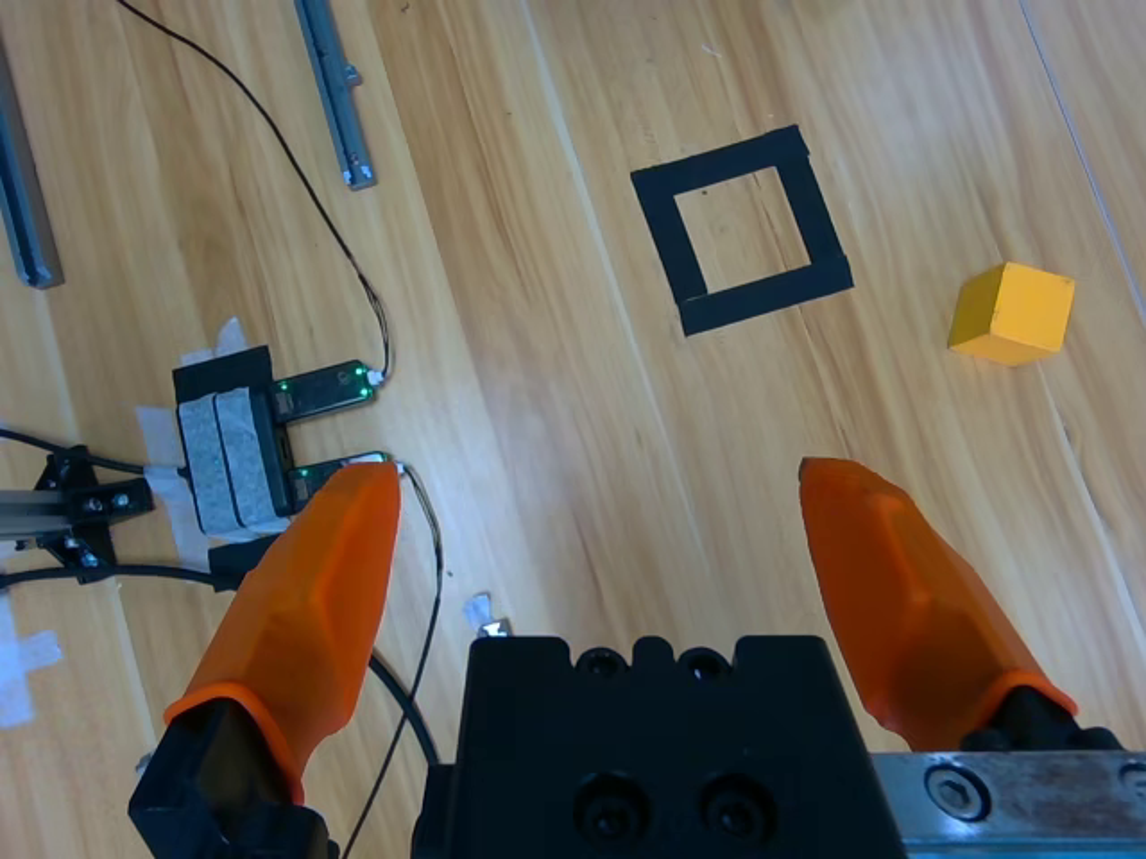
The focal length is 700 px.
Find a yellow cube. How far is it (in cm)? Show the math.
Pixel: (1012, 312)
Opposite edges: (999, 362), (1025, 268)
Apparent size = sqrt((1025 - 999)**2 + (362 - 268)**2) = 98 px
Real size ~ 5.2 cm
Depth = focal length * real size / apparent size = 700 * 5.2 / 98 = 37.1 cm
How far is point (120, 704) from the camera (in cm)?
37.9
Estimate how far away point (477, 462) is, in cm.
39.2
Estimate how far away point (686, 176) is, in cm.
40.6
